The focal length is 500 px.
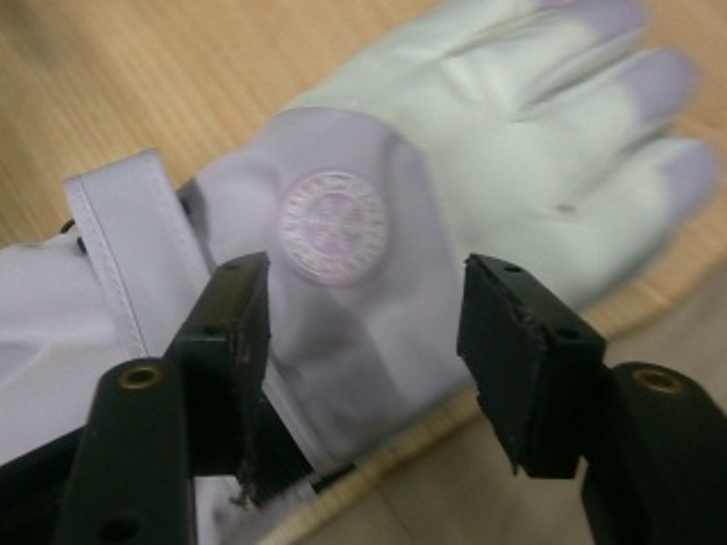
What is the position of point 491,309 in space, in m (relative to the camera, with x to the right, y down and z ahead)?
(0.021, 0.006, 0.085)

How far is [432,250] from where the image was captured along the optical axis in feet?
0.37

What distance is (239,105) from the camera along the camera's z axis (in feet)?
0.71

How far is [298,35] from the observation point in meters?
0.23

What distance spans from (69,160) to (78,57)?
2.10 inches

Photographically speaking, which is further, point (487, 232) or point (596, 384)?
point (487, 232)

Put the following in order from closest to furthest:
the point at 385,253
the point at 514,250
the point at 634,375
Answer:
the point at 634,375
the point at 385,253
the point at 514,250

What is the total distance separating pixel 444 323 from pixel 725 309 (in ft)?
0.51

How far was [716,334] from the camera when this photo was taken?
0.20 metres

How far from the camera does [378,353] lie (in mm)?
105

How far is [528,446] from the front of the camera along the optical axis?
7.4 centimetres

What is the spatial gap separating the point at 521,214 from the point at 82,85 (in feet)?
0.66

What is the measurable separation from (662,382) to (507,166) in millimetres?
72

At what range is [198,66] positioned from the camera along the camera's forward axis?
0.724 ft

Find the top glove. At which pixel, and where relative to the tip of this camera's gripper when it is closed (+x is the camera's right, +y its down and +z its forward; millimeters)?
(348,228), offset (-1, -16, -7)

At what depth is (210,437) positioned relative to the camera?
6.7 cm

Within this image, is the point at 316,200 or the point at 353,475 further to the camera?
the point at 353,475

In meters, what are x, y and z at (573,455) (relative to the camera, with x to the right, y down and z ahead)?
(0.030, 0.027, 0.075)
